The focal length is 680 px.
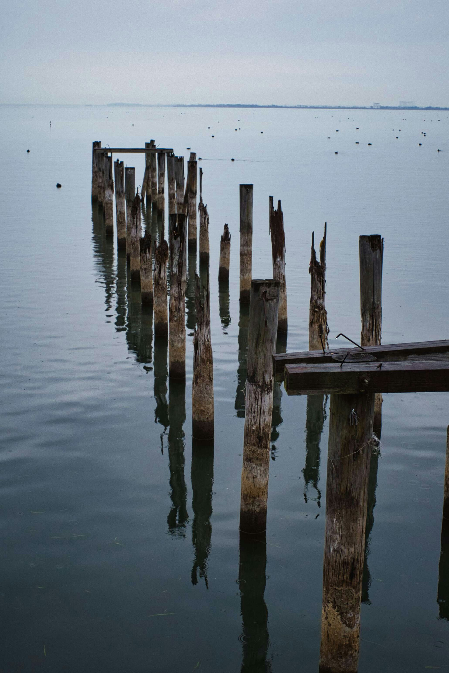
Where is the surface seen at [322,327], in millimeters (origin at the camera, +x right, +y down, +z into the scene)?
(1330, -119, 9180)

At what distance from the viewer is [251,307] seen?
19.6 feet

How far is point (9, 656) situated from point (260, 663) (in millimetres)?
1924

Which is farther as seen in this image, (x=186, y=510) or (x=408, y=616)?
(x=186, y=510)

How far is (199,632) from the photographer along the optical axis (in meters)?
5.51

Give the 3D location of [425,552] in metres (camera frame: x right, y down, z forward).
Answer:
(1.94, 2.10, 6.58)

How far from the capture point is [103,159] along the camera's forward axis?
26.4 m

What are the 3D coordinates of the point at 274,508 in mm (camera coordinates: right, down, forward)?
(539, 1846, 7270)

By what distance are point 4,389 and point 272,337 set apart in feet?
18.5

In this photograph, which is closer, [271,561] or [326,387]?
[326,387]

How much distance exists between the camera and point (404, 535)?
6.84 m

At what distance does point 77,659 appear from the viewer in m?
5.19

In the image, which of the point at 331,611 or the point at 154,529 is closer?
the point at 331,611

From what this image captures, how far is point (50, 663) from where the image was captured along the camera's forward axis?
515 centimetres

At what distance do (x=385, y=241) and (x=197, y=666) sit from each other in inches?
760

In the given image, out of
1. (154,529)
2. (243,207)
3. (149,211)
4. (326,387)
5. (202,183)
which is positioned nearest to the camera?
(326,387)

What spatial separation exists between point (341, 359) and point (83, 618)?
3.12 metres

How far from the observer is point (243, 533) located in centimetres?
663

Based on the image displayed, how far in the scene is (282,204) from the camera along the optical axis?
3062 cm

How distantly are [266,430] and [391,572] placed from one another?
1.75 m

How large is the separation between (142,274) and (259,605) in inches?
363

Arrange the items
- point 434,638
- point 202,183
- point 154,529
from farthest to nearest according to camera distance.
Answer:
point 202,183, point 154,529, point 434,638

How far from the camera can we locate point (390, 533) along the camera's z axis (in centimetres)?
687
